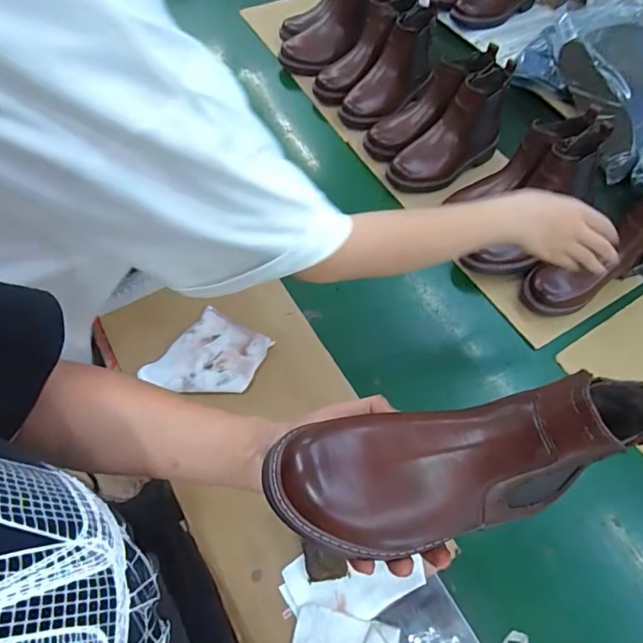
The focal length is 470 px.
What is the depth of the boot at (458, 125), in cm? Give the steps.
Edge pixels: (514, 63), (399, 191)
True size: about 30.0 cm
Apparent size = sqrt((514 - 399)^2 + (191 - 63)^2) = 172 px
Distance from the camera = focal length * true size / apparent size = 470 * 30.0 / 172 = 82.0 cm
